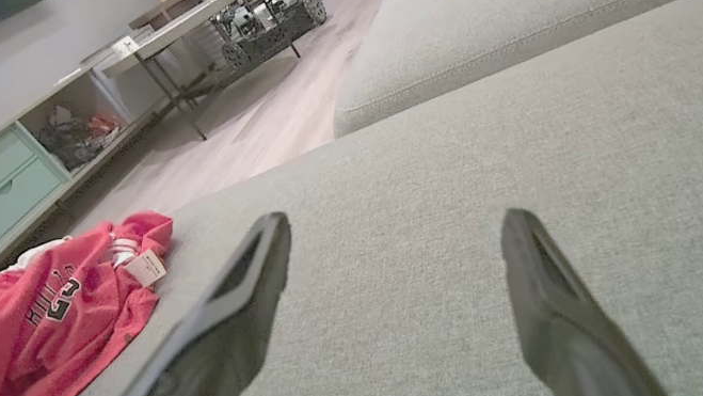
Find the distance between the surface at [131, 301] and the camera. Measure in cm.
Looking through the camera, the surface at [131, 301] is about 44.7 centimeters away.
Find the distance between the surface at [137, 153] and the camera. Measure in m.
From where the picture was taken, the surface at [137, 153] is about 2.947 meters away.
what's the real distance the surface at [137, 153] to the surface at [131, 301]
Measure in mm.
Measured point to point, the surface at [137, 153] and the surface at [131, 301] are 2705 millimeters apart.
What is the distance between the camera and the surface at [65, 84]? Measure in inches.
From the lens, the surface at [65, 84] is about 95.7 inches away.
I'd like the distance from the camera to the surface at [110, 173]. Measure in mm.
The range from the camera to the surface at [110, 173] is 2897 millimeters.
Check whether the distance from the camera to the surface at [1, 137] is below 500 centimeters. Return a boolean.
true
